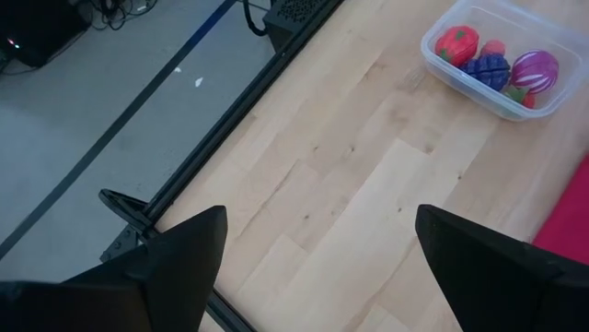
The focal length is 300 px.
<question>Rotating the image by a half turn, which half holds the purple fruit seen at [535, 73], right or left?</question>
<answer>left</answer>
<question>Suppose the picture is rotated 180 degrees. Which side of the gripper would the purple fruit seen at [535, 73] then be on, left or right?</question>
<answer>left</answer>
